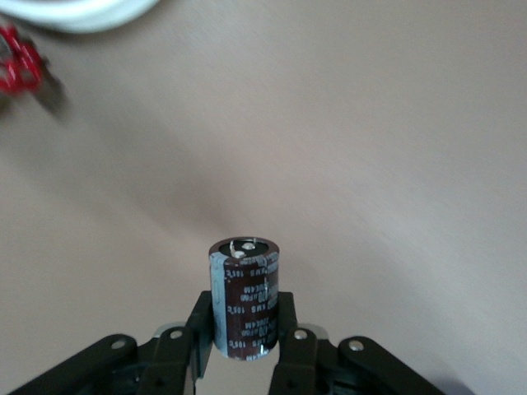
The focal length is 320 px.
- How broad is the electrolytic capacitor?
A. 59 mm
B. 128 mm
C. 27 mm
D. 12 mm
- C
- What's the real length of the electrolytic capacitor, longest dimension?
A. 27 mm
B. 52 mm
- B
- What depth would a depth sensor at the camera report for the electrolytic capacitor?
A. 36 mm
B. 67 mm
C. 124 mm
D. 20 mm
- C
